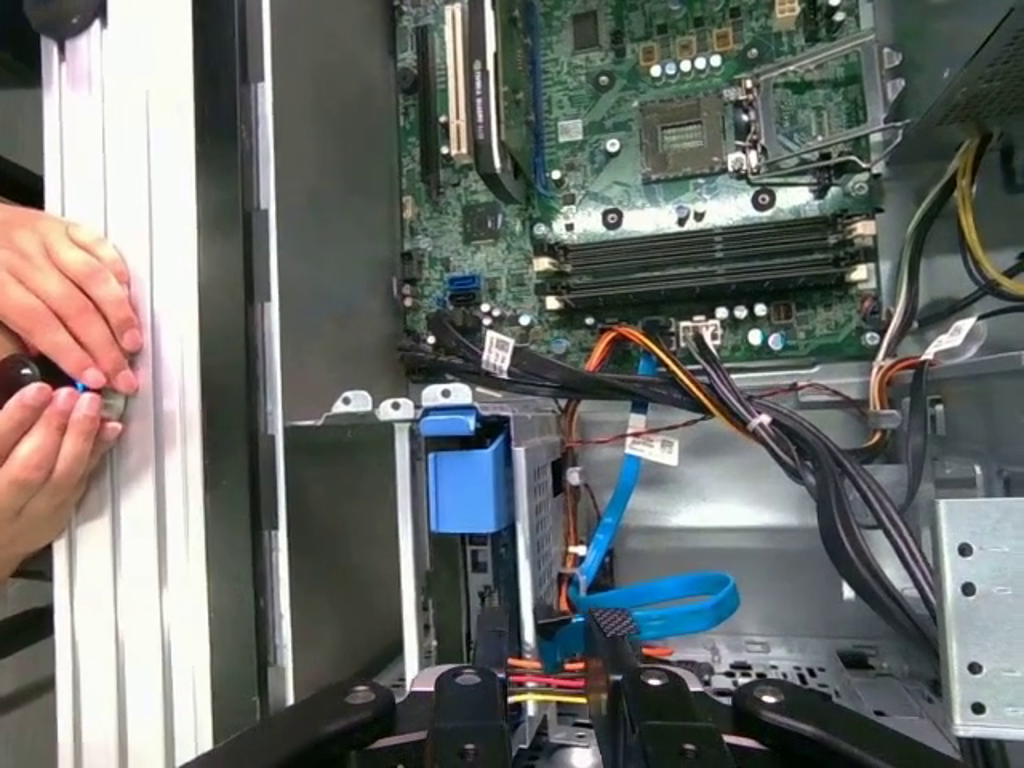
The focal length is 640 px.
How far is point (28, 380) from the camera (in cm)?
40.0
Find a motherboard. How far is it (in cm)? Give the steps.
Pixel: (648, 164)
Opposite edges: (402, 183), (877, 183)
Apparent size = 877 - 402 = 475 px
Physical size ≈ 24.8 cm
Depth = focal length × physical size / apparent size = 640 × 24.8 / 475 = 33.4 cm
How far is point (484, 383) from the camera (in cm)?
29.1
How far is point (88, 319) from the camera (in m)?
0.41
